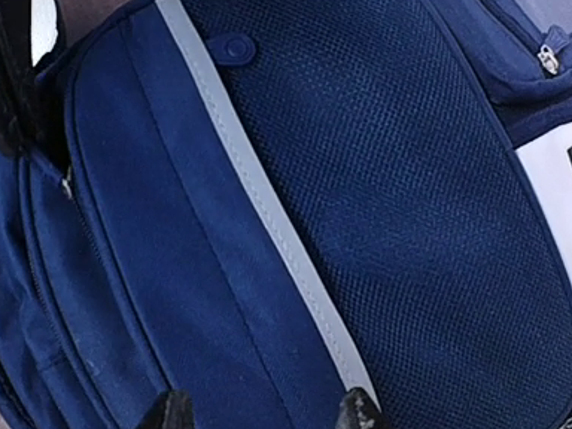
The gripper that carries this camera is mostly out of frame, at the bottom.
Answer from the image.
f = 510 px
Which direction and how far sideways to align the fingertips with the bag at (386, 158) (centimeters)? About 4.6 centimeters right.
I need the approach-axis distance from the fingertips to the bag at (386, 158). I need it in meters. About 0.102 meters.
